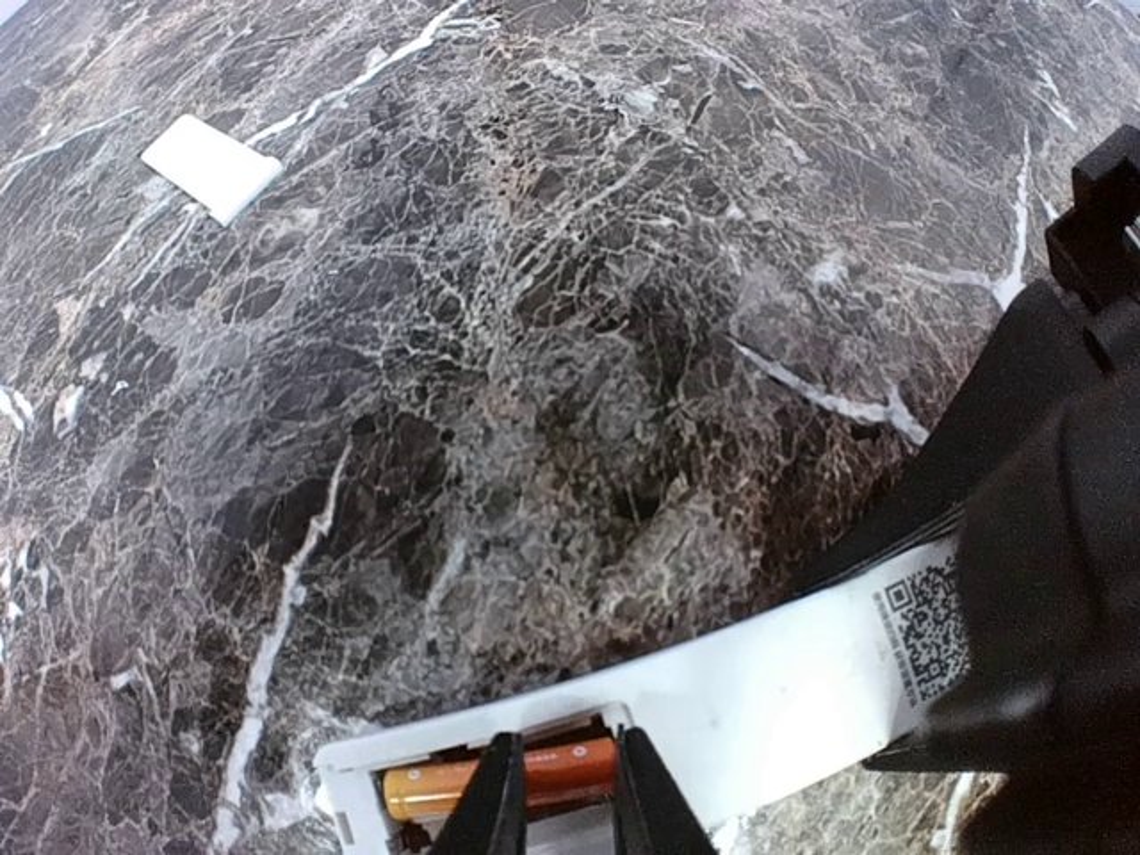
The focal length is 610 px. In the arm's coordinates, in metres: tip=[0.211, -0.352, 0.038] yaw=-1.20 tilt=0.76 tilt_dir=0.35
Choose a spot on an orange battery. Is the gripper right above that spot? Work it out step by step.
Orange battery: pixel (563, 773)
Spot straight below the gripper: (569, 747)
Gap right in the picture: about -0.001 m
Gap up in the picture: about -0.005 m
Picture right, in the arm's axes = (cos(yaw), sin(yaw)) = (cos(-1.20), sin(-1.20)) = (0.362, -0.932)
Picture up, in the arm's axes = (-sin(yaw), cos(yaw)) = (0.932, 0.362)
Move = gap right * picture right + gap up * picture up = -0.001 * (0.362, -0.932) + (-0.005) * (0.932, 0.362) = (-0.005, -0.001) m
New position = tip + move = (0.211, -0.352) + (-0.005, -0.001) = (0.206, -0.353) m
Length of the move = sqrt((-0.005)^2 + (-0.001)^2) = 0.005 m
Lined up (within 0.02 m)? 0.005 < 0.02, so yes
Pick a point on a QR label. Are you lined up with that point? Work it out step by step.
QR label: pixel (920, 606)
Spot straight below the gripper: (569, 747)
Gap right in the picture: about 0.071 m
Gap up in the picture: about 0.021 m
Picture right, in the arm's axes = (cos(yaw), sin(yaw)) = (cos(-1.20), sin(-1.20)) = (0.362, -0.932)
Picture up, in the arm's axes = (-sin(yaw), cos(yaw)) = (0.932, 0.362)
Move = gap right * picture right + gap up * picture up = 0.071 * (0.362, -0.932) + 0.021 * (0.932, 0.362) = (0.045, -0.059) m
New position = tip + move = (0.211, -0.352) + (0.045, -0.059) = (0.256, -0.411) m
Length of the move = sqrt(0.045^2 + (-0.059)^2) = 0.074 m
Lined up (within 0.02 m)? 0.074 >= 0.02, so no
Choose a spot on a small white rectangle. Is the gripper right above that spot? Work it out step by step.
Small white rectangle: pixel (219, 170)
Spot straight below the gripper: (569, 747)
Gap right in the picture: about -0.108 m
Gap up in the picture: about 0.157 m
Picture right, in the arm's axes = (cos(yaw), sin(yaw)) = (cos(-1.20), sin(-1.20)) = (0.362, -0.932)
Picture up, in the arm's axes = (-sin(yaw), cos(yaw)) = (0.932, 0.362)
Move = gap right * picture right + gap up * picture up = -0.108 * (0.362, -0.932) + 0.157 * (0.932, 0.362) = (0.107, 0.157) m
New position = tip + move = (0.211, -0.352) + (0.107, 0.157) = (0.318, -0.195) m
Length of the move = sqrt(0.107^2 + 0.157^2) = 0.190 m
Lined up (within 0.02 m)? 0.190 >= 0.02, so no
